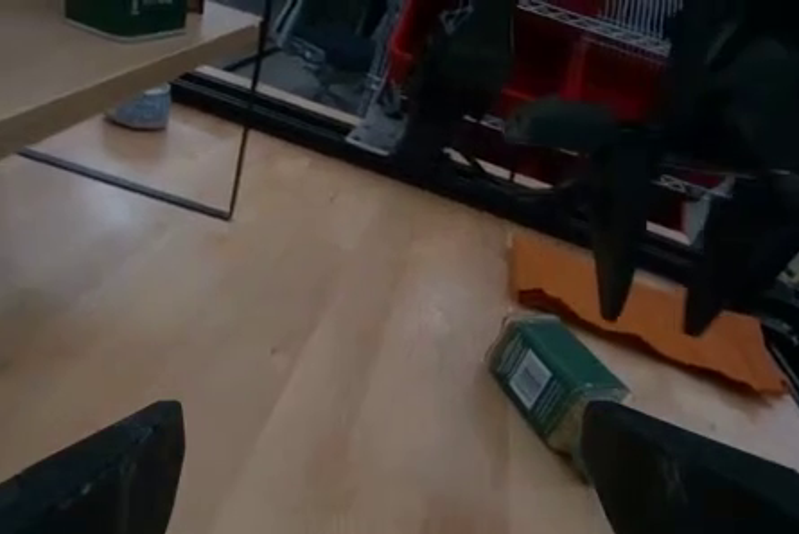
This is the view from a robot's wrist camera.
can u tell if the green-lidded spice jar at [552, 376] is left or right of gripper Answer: Looks like right.
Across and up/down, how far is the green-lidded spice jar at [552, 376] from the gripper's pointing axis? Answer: It's 4.6 in to the right and 3.4 in down.
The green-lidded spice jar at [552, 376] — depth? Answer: I'd say 13.4 in.
